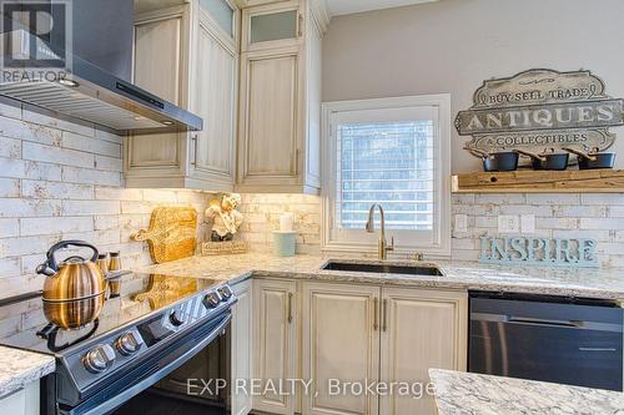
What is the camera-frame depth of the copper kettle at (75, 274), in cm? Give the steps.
Edges: (36, 272), (103, 272)
Actual size parallel to the image plane ≈ 24.2 cm
Size in the image = 103 − 36 = 67 px
Focal length ≈ 320 px
Depth = focal length × actual size ÷ size in the image = 320 × 24.2 ÷ 67 = 115.6 cm
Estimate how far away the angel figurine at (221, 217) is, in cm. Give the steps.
Edges: (223, 193), (223, 241)
Actual size parallel to the image plane ≈ 35.5 cm
Size in the image = 241 − 193 = 48 px
Depth = focal length × actual size ÷ size in the image = 320 × 35.5 ÷ 48 = 236.7 cm
